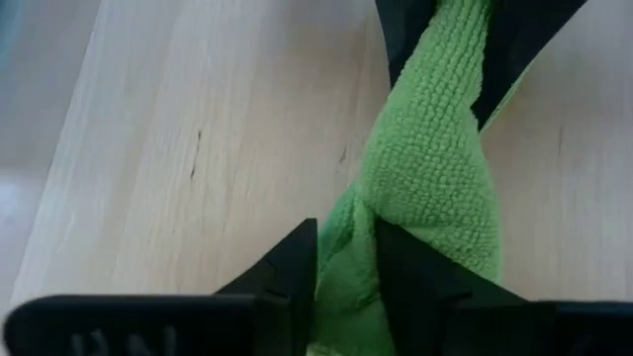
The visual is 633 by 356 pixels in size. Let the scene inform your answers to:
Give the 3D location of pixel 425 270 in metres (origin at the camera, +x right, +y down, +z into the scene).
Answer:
(0.023, 0.019, 0.068)

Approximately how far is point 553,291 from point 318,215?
0.082 metres

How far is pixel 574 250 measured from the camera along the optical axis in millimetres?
104

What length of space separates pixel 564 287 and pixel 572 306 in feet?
0.289

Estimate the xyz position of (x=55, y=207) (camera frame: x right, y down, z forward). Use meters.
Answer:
(-0.119, 0.012, 0.144)

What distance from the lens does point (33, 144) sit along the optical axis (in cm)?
15.3

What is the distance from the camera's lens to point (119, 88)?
0.495 feet

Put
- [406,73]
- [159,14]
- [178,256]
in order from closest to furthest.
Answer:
[406,73] → [178,256] → [159,14]

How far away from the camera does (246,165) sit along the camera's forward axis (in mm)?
131

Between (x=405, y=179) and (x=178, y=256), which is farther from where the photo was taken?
(x=178, y=256)

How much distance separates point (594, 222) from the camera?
10.5 cm

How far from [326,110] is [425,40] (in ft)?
0.152

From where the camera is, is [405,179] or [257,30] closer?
[405,179]

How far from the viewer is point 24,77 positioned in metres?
0.163

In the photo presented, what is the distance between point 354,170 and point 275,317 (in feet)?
0.296

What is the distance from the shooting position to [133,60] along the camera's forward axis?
153 millimetres

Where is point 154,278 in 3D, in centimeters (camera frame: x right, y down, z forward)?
(-6.6, 3.9, 12.8)

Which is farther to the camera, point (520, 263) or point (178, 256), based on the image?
point (178, 256)

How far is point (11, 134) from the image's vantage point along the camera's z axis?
15.7cm

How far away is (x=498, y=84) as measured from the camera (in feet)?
0.309

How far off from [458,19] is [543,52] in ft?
0.169

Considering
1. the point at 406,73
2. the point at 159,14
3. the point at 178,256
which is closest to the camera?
the point at 406,73

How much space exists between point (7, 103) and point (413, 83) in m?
0.198
